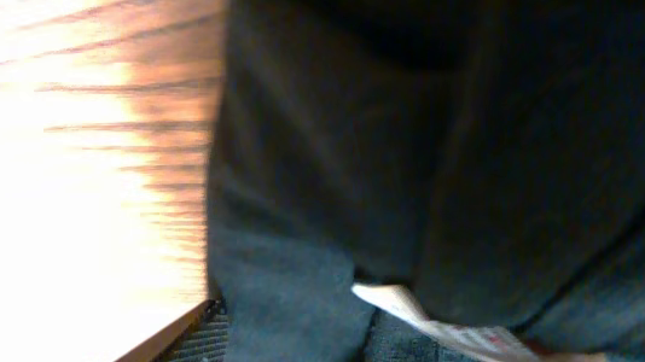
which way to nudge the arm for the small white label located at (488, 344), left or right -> right
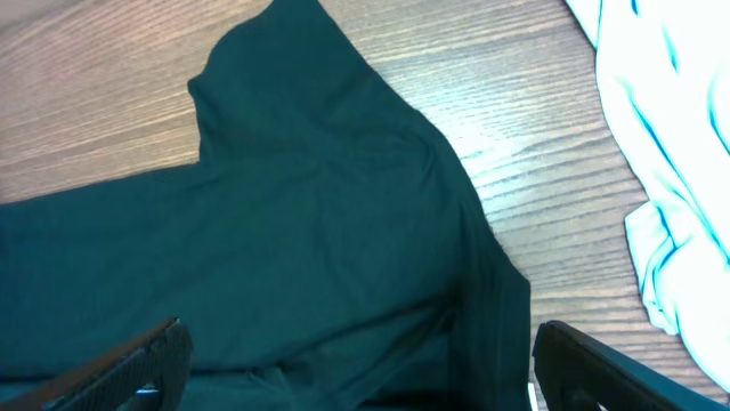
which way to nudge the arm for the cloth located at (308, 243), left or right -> left
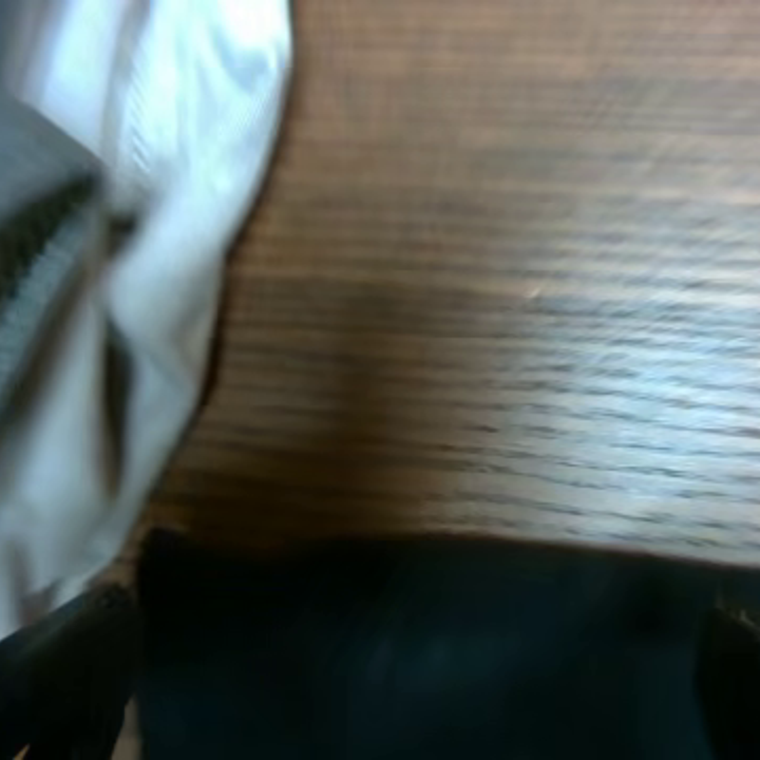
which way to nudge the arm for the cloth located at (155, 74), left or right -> left
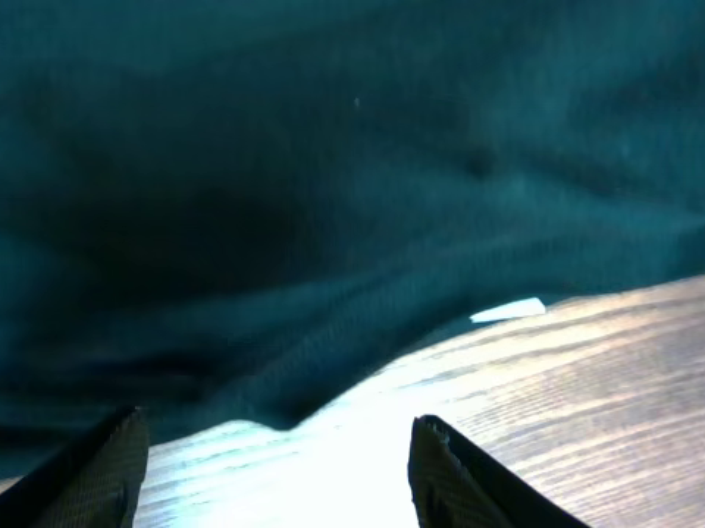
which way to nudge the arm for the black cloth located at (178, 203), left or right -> left
